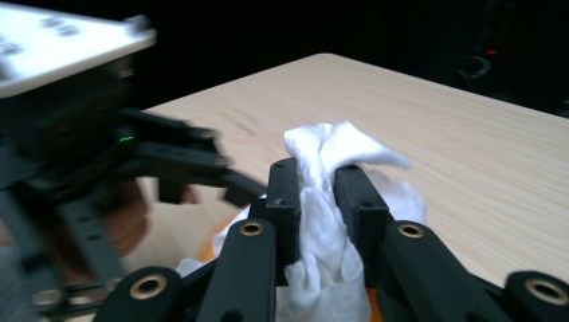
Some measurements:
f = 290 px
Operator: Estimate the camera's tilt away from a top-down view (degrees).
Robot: 54
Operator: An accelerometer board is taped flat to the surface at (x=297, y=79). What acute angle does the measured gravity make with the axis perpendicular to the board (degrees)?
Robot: 0
